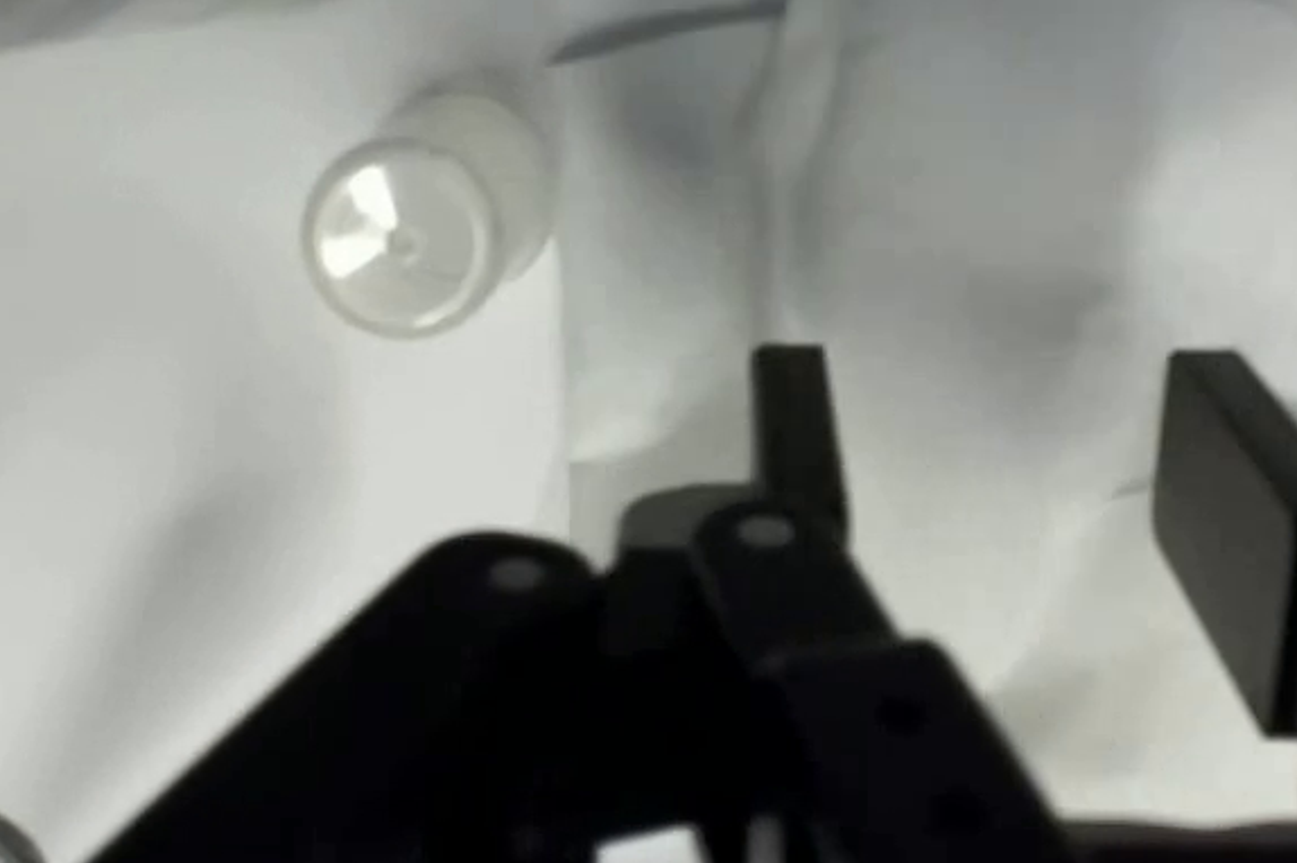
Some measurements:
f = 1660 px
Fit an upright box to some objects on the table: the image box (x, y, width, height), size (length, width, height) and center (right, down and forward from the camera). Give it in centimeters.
- small clear vial: [303, 88, 253, 249], [2.4, 2.1, 3.4], [-2.3, -2.6, 18.9] cm

